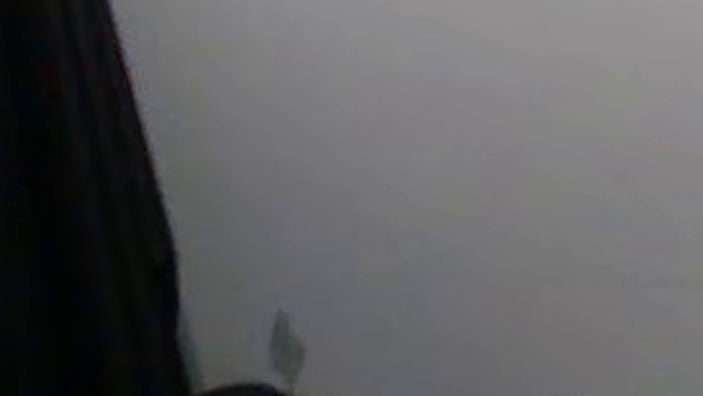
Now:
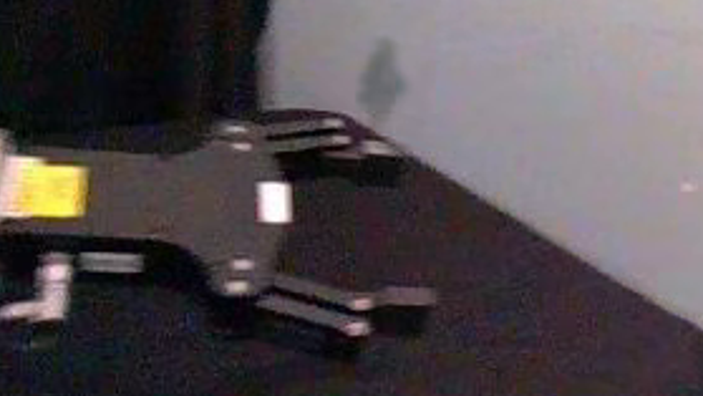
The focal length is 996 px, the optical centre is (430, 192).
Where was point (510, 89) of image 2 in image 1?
[391, 342]
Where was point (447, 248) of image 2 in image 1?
out of view
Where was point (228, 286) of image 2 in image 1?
out of view
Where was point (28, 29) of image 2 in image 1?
out of view
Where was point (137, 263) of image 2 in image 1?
out of view
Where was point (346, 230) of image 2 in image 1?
out of view
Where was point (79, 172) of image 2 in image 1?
out of view
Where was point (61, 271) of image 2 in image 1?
out of view
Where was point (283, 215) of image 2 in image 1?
out of view
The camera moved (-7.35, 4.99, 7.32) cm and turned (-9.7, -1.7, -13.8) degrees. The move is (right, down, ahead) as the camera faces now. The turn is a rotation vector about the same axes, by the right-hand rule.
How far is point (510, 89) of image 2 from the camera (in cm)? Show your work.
Match in image 1: (391, 342)
Lens distortion: small
Without the rotation = (391, 342) rotated by (9.7, 1.7, 13.8) degrees = (406, 164)
Parallax in x = 406 - 510 = -104 px
Pixels from centre = 406 - 430 = -24 px
Depth = (focal length · move right - pixels from centre · move ahead) / parallax = (996 · (-7.35) - (-24) · 7.32) / (-104) = (-7320.6 - (-175.68)) / (-104) = -7144.92 / (-104) = 68.7 cm
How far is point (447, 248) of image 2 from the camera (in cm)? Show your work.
Match in image 1: out of view, so can't triangulate
Depth ≈ 64.2 cm
